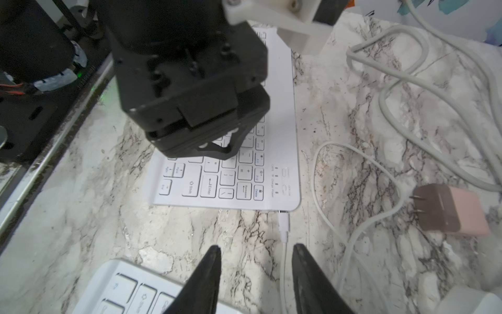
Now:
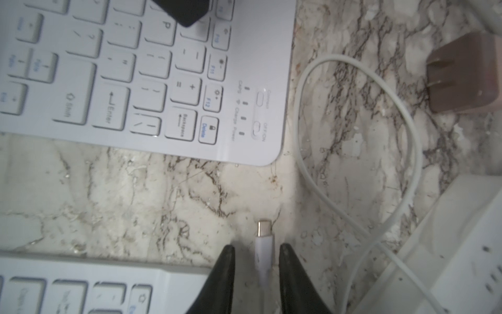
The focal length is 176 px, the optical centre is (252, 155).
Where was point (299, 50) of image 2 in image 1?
[325, 178]
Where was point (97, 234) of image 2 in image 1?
hidden
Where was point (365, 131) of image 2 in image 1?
[371, 236]
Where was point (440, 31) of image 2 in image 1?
[420, 174]
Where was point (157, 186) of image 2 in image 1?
[236, 250]
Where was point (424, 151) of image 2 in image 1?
[420, 259]
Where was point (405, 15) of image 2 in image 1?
[394, 163]
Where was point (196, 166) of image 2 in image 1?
[260, 241]
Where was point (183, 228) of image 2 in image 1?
[247, 283]
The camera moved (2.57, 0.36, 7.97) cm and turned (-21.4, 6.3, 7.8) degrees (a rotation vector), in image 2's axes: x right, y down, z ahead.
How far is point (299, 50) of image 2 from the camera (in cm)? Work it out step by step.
Same point in image 1: (325, 178)
Lens distortion: small, but non-square pixels can throw off triangulation
Depth by eye ≈ 11.2 cm
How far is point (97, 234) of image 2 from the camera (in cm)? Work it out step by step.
Same point in image 1: hidden, so can't triangulate
Depth by eye ≈ 8.9 cm
